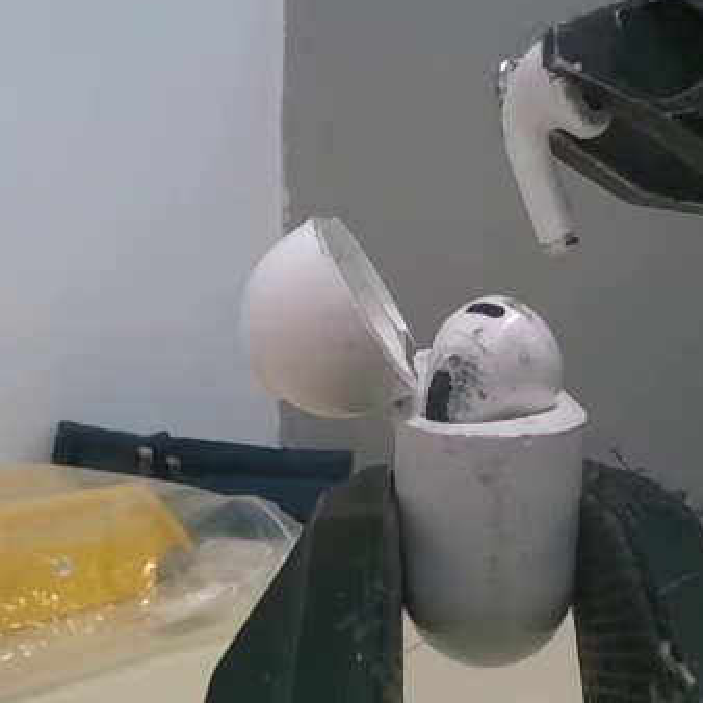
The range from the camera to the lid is 8 cm.
